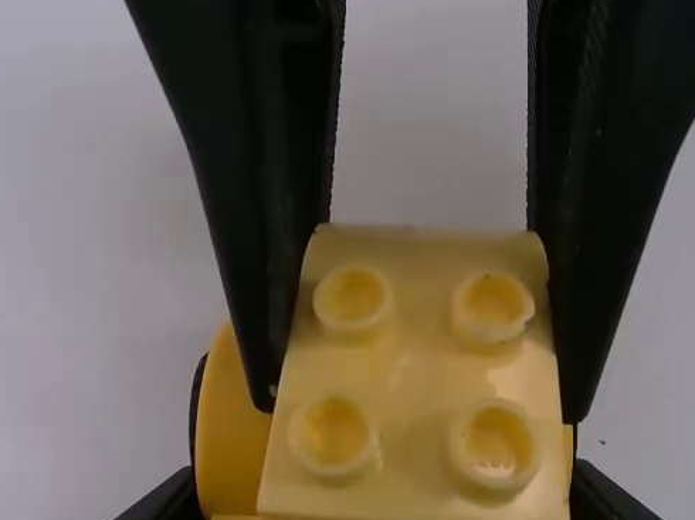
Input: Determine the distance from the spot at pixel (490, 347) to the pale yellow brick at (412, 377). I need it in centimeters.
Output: They're about 1.0 cm apart.
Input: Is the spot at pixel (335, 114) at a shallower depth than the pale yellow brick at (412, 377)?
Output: No.
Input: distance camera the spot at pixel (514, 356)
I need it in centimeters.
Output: Looks like 6.4 cm.
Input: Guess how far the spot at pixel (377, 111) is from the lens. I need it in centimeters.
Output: It's roughly 17.8 cm from the lens.
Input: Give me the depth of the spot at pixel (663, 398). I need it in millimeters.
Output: 111 mm.
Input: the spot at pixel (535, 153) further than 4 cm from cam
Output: Yes.
